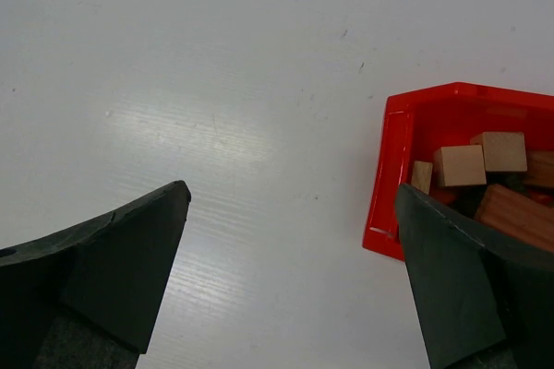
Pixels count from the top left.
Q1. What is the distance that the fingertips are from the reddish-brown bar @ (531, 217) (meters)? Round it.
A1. 0.19 metres

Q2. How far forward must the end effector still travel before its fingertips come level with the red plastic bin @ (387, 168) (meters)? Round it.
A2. 0.08 metres

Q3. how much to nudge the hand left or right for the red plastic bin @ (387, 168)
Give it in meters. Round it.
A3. 0.07 metres to the right

